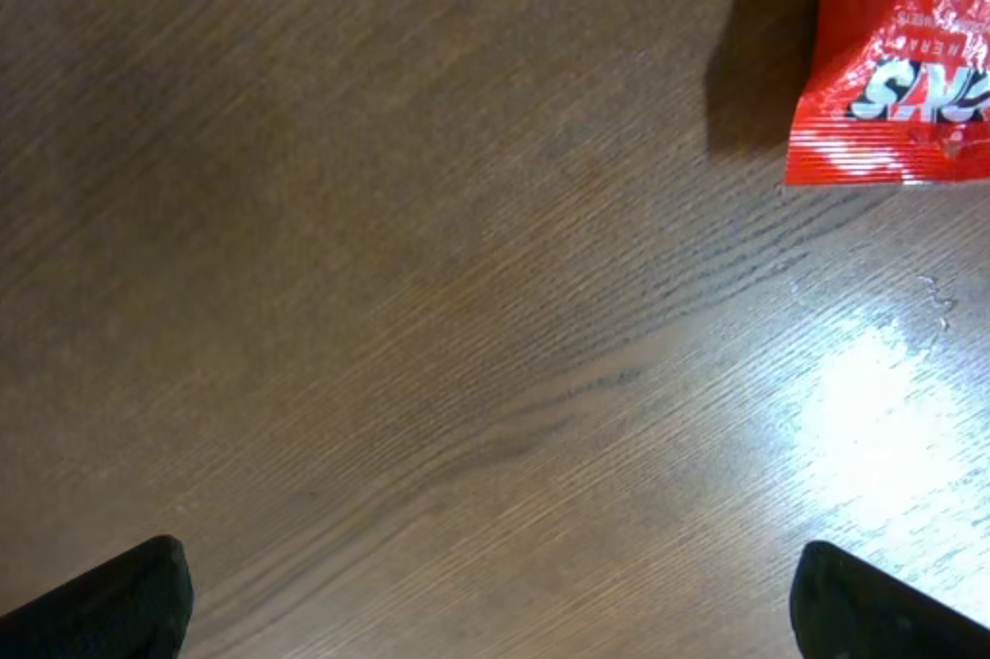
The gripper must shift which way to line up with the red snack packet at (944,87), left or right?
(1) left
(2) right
(2) right
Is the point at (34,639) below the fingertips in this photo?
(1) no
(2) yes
(2) yes
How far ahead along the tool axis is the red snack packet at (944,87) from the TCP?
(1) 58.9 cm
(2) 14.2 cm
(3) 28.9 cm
(2) 14.2 cm
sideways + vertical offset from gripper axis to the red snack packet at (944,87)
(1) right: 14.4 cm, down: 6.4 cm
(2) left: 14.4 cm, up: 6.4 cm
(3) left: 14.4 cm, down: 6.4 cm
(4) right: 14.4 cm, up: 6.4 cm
(4) right: 14.4 cm, up: 6.4 cm
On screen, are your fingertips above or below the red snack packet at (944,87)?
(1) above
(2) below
(2) below
